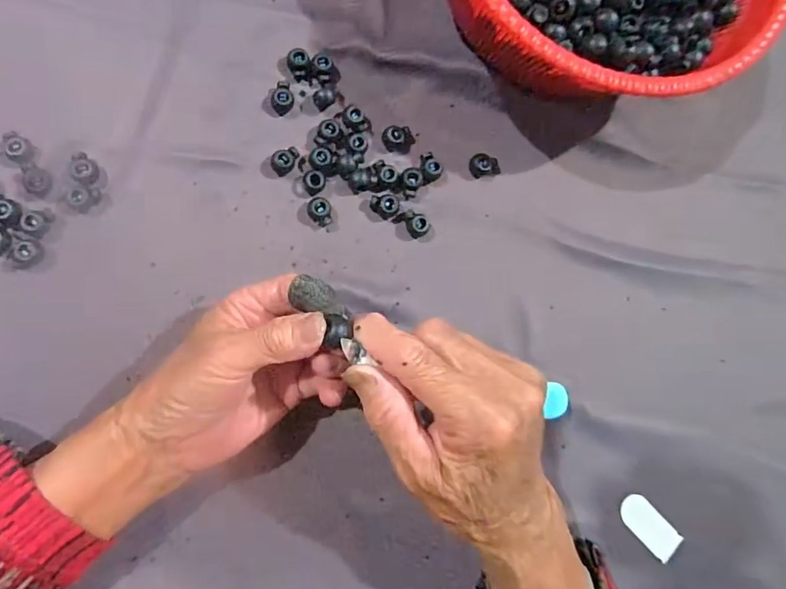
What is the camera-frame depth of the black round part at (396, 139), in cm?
33.5
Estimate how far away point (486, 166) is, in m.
0.338
